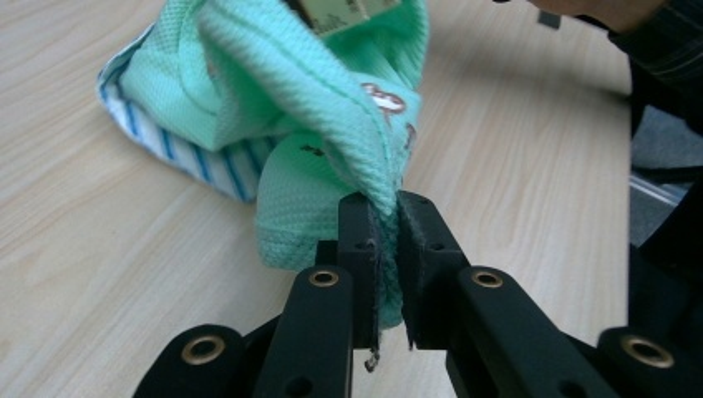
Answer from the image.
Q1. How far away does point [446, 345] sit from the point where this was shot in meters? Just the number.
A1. 0.081

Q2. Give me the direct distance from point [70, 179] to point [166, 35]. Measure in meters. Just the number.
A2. 0.086

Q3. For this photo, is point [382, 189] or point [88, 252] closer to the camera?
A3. point [382, 189]

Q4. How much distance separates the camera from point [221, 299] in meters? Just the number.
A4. 0.157

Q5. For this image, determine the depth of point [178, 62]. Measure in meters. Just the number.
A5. 0.179

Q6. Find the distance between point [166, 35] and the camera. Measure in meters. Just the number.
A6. 0.177

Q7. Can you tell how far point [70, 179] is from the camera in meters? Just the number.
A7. 0.176

